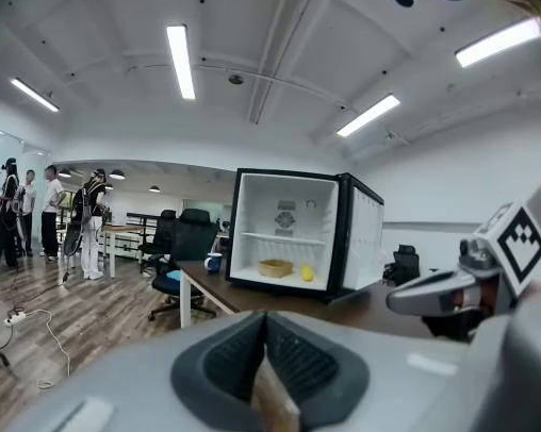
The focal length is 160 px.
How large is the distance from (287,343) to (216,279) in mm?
685

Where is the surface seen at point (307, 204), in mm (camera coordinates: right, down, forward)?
(186, -58, 812)

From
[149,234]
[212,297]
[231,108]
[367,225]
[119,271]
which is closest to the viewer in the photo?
[212,297]

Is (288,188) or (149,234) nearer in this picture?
(288,188)

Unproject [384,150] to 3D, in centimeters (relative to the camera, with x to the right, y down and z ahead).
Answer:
(271.3, -159.8, 332.4)

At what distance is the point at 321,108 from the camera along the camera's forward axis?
2.846 metres

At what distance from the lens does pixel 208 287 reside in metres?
0.573

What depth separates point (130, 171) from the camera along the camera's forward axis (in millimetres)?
3550

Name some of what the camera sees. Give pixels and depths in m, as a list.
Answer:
- container [276, 269]: 0.618 m

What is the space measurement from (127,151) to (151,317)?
332.2cm

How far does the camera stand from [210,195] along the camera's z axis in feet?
14.477

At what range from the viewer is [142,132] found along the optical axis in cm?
263.5

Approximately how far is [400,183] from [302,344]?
403.7 centimetres

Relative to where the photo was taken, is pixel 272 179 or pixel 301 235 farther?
pixel 301 235

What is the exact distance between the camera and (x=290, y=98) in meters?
2.724

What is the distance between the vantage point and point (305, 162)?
373.6cm

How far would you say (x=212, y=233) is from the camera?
1678mm

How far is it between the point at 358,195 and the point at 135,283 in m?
2.791
